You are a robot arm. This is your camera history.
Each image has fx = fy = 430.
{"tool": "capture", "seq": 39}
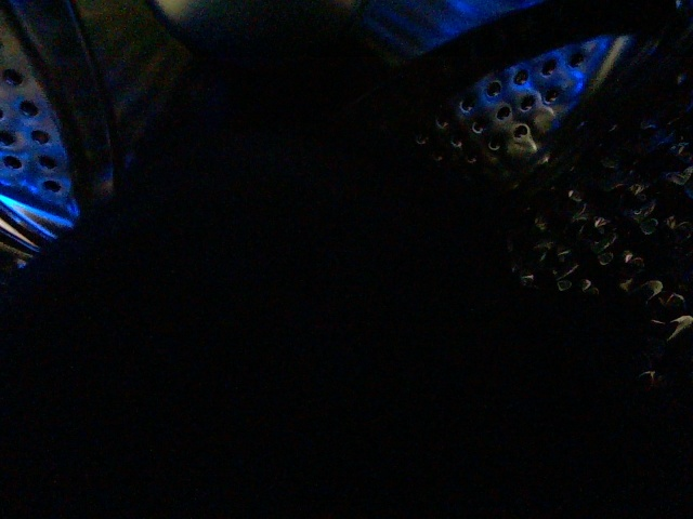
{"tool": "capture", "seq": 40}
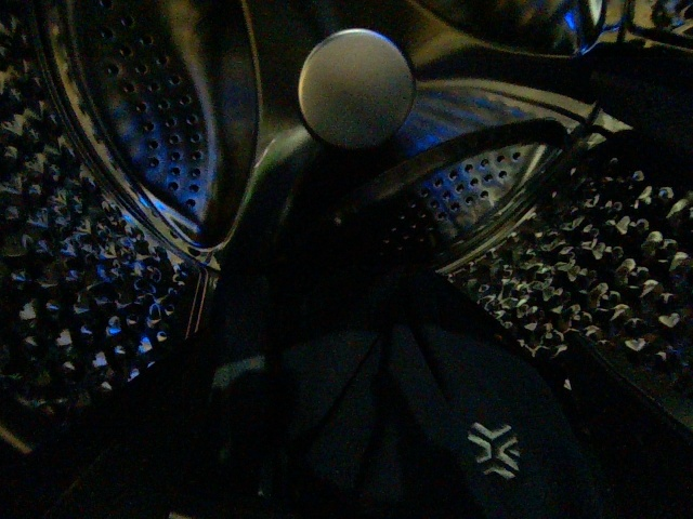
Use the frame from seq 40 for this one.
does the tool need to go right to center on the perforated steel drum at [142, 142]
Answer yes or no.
no

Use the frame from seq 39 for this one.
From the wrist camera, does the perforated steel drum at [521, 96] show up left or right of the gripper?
right

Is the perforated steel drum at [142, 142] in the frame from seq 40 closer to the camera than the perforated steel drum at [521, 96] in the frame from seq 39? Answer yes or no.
no

